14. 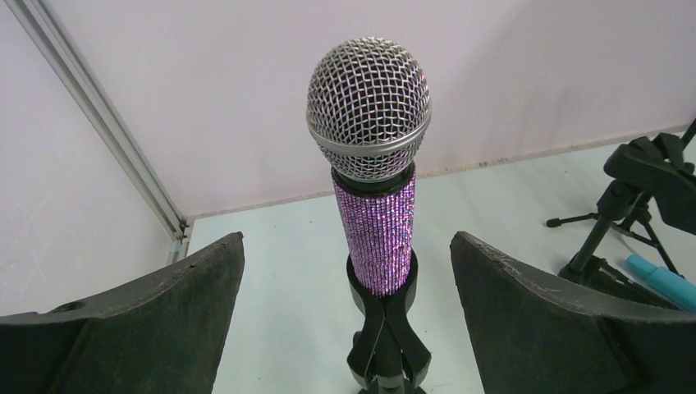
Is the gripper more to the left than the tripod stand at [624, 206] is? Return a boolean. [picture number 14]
True
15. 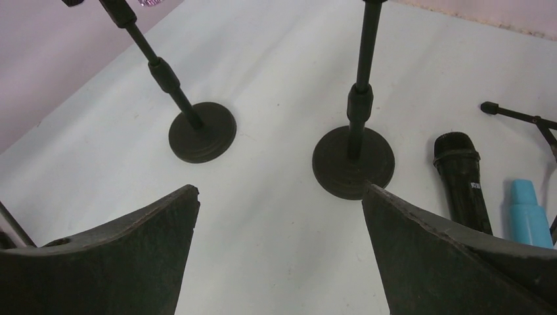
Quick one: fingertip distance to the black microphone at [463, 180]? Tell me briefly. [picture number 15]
About 26.9 centimeters from the black microphone at [463, 180].
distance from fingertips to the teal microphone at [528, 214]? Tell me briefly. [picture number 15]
Around 31.1 centimeters, I'd say.
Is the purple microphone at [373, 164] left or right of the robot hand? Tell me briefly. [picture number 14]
Pretty sure it's right.
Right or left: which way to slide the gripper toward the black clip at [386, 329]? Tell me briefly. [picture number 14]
For the black clip at [386, 329], it's right.
